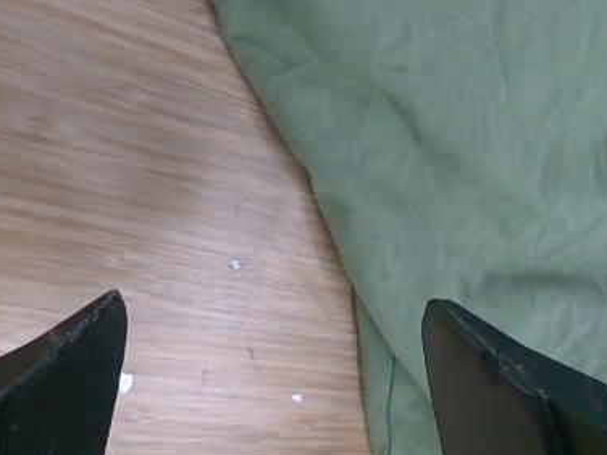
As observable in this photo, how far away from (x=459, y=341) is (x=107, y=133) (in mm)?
114

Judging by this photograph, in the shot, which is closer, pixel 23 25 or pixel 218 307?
pixel 23 25

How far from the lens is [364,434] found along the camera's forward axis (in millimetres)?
254

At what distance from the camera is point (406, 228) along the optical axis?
236mm

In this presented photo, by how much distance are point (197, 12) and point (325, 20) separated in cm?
4.2

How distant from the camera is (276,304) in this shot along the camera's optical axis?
220 millimetres

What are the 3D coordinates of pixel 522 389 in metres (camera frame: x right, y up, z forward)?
(0.032, -0.024, 0.092)

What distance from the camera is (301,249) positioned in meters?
0.22

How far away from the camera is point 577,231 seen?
28.7 centimetres

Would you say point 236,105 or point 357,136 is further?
point 357,136

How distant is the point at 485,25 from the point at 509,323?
0.13m

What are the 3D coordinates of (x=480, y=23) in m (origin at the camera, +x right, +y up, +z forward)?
(0.065, 0.075, 0.235)

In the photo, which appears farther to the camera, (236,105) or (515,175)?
(515,175)

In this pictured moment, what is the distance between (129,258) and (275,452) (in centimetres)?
9.6

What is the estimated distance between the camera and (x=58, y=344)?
0.356ft

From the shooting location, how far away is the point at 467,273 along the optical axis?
10.07 inches

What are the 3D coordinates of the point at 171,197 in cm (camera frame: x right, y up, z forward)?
(-4.0, 0.9, 19.4)

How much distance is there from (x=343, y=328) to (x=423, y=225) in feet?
0.16

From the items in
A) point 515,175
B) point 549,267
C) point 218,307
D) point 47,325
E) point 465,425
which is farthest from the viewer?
point 549,267

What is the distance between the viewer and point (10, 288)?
0.18 metres

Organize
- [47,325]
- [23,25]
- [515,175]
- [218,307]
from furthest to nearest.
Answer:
1. [515,175]
2. [218,307]
3. [47,325]
4. [23,25]

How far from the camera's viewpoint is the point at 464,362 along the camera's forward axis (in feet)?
0.40

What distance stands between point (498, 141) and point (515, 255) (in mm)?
51
